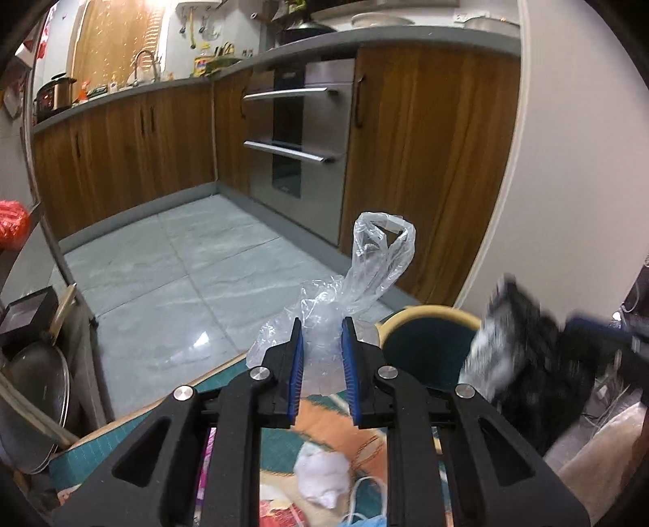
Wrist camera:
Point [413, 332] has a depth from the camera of 41 centimetres.
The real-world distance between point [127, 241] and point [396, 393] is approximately 141 centimetres.
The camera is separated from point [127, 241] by 101 centimetres.
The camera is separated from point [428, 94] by 41 centimetres.
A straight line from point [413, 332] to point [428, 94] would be 49 centimetres long.
